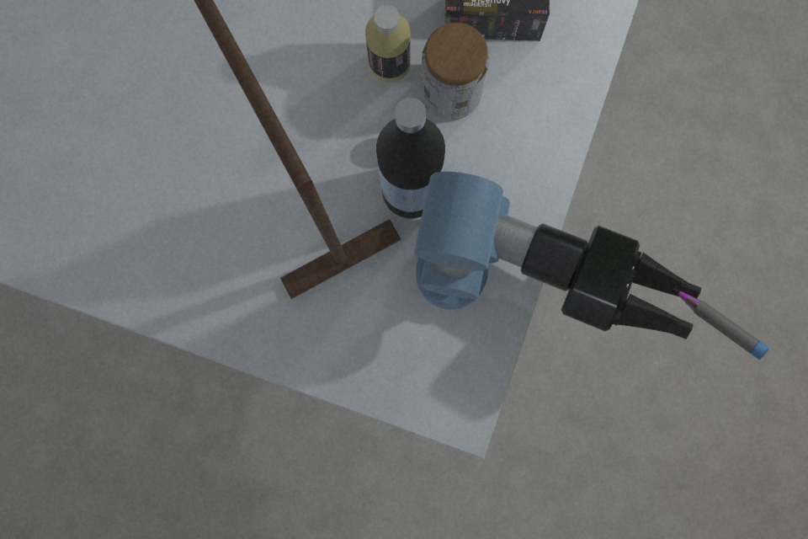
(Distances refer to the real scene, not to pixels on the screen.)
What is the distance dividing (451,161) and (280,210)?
23.4 centimetres

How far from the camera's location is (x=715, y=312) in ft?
3.217

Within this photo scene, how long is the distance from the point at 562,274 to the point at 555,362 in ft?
2.639

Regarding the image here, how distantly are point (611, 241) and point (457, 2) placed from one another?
355mm

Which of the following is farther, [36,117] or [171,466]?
[171,466]

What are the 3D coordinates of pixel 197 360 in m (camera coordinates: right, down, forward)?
(-0.430, 0.190, 1.767)

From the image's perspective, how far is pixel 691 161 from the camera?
1823 mm

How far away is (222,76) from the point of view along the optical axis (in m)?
1.142

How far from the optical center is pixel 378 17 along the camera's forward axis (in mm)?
1007

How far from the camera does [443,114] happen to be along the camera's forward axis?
110.7 cm

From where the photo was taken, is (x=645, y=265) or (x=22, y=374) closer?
(x=645, y=265)

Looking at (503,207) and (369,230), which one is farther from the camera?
(369,230)

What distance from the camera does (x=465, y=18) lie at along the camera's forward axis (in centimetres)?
108.7

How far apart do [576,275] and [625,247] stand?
0.297ft

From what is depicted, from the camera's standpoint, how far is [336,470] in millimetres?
1730

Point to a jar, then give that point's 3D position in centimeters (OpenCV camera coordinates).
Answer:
[454, 71], at (5.9, -23.4, 100.2)

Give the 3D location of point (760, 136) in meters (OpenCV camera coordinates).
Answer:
(0.768, -0.285, 1.830)

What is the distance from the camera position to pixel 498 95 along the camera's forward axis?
1134mm
